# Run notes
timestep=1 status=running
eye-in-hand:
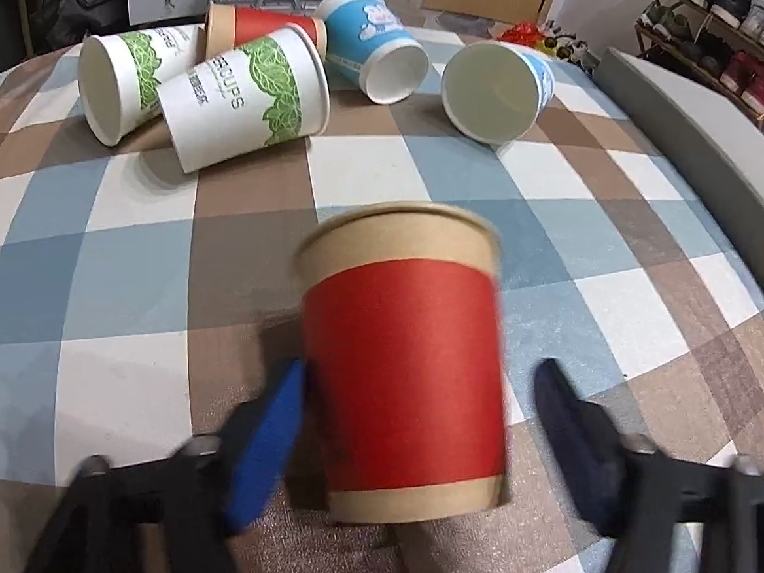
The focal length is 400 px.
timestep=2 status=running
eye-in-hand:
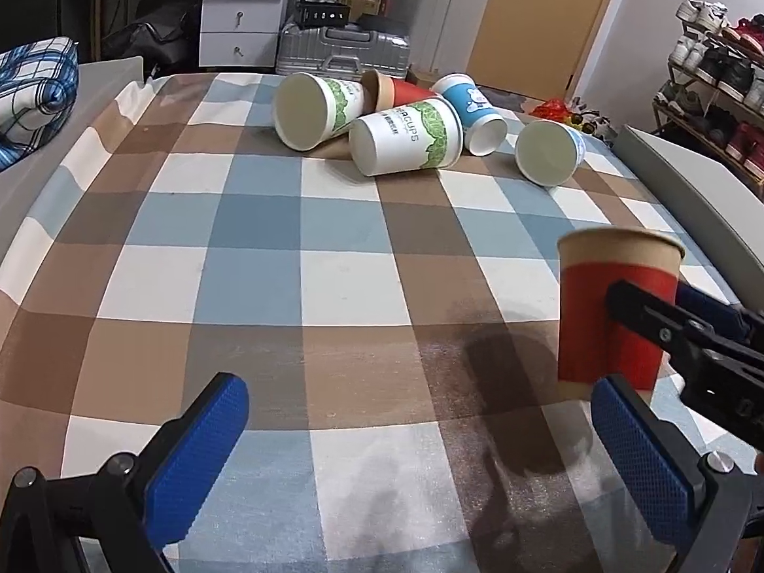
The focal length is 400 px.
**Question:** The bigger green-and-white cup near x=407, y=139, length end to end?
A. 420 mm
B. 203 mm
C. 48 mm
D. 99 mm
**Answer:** D.

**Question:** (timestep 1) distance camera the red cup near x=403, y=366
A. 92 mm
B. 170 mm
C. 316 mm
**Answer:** A.

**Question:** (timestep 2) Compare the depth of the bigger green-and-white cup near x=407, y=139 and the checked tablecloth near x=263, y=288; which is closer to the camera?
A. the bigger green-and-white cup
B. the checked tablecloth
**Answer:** B.

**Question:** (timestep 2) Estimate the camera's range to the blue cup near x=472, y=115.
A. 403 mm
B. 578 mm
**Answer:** A.

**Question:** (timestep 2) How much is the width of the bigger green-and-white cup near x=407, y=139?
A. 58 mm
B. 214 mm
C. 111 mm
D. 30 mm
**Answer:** A.

